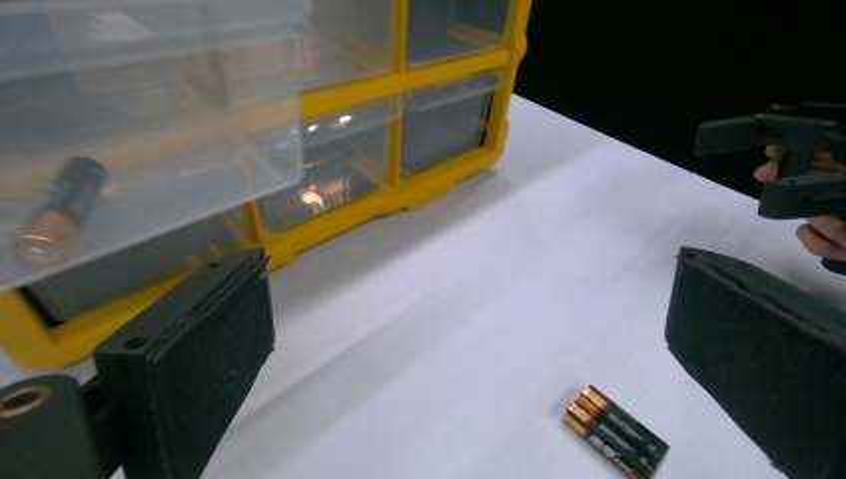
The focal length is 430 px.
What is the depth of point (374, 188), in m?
0.36
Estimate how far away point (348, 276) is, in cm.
31.6
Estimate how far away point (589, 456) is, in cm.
23.3
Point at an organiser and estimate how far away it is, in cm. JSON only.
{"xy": [274, 120], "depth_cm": 17.1}
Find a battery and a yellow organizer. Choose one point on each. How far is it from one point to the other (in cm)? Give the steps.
Battery: pixel (48, 240), depth ≈ 13.8 cm
Yellow organizer: pixel (406, 64), depth ≈ 30.3 cm
Gap in the image plane ≈ 16.4 cm
Depth gap = 30.3 - 13.8 = 16.5 cm
Distance = √(gap in the image plane² + depth gap²) = √(16.4² + 16.5²) = 23.3 cm
